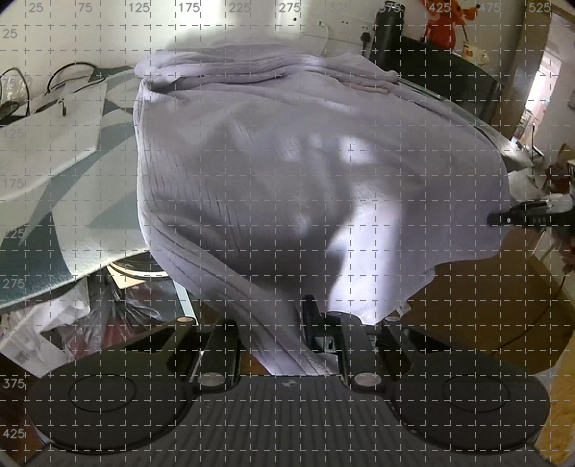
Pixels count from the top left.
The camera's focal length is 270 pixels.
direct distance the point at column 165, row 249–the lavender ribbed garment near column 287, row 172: 3.5 inches
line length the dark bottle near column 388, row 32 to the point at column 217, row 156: 30.8 inches
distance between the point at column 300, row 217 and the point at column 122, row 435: 5.0 inches
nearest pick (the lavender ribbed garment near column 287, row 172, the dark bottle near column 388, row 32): The lavender ribbed garment
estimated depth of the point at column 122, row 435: 1.4 inches
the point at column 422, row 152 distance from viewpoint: 8.2 inches
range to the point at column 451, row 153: 9.3 inches
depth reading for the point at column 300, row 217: 5.7 inches
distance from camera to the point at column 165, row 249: 4.2 inches
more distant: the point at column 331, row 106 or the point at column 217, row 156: The point at column 331, row 106
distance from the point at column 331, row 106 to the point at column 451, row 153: 5.4 inches
